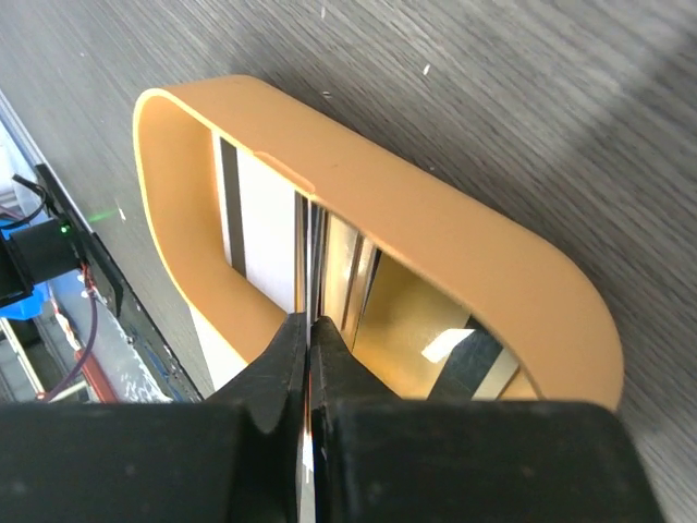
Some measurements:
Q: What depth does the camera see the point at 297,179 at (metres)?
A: 0.121m
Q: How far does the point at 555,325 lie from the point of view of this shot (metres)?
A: 0.103m
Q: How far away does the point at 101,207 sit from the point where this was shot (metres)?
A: 0.428m
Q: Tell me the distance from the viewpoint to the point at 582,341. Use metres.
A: 0.106m
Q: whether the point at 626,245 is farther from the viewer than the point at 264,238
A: No
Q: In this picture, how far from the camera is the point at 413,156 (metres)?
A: 0.146m
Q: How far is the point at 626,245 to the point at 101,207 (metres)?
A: 0.435m
